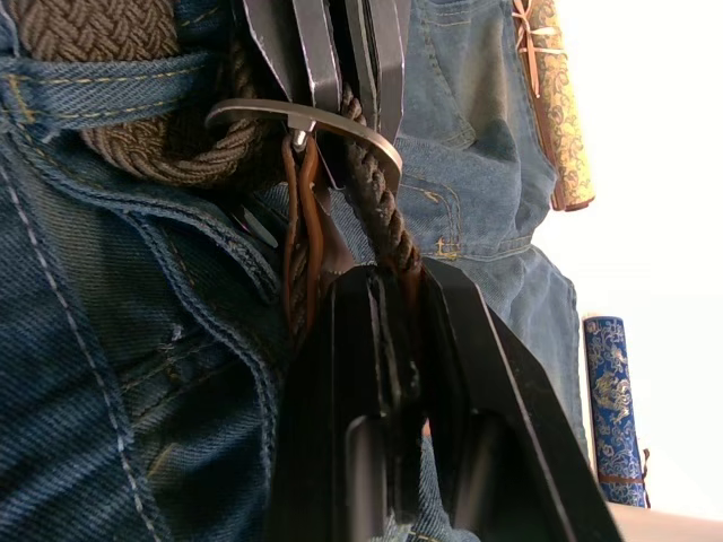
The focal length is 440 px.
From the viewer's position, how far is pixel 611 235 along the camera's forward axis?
0.54 m

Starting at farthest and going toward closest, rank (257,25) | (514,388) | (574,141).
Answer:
1. (574,141)
2. (257,25)
3. (514,388)

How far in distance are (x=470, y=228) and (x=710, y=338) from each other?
17.69 inches

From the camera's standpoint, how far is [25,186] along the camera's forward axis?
0.274ft

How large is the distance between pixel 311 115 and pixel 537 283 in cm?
31.0

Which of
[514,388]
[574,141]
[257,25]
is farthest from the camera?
[574,141]

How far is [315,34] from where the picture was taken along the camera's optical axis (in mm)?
86

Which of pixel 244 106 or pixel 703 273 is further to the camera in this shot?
pixel 703 273

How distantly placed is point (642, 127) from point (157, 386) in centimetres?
59.9

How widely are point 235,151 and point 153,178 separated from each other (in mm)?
18

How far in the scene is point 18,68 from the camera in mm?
80

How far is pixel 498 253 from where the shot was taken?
0.27 meters

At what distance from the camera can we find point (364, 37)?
0.09 metres

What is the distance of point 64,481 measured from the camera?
0.08 m

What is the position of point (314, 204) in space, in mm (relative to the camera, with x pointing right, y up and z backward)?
(-10, 13, -93)

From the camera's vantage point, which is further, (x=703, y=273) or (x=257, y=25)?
(x=703, y=273)

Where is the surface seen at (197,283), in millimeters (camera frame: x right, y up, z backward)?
(-36, -4, -98)

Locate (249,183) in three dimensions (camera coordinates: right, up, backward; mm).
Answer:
(-26, 20, -105)

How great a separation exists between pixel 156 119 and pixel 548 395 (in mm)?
96

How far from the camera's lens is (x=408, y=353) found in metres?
0.07

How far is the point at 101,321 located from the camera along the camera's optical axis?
89 mm

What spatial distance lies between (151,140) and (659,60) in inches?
23.63

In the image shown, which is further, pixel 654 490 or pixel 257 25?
pixel 654 490
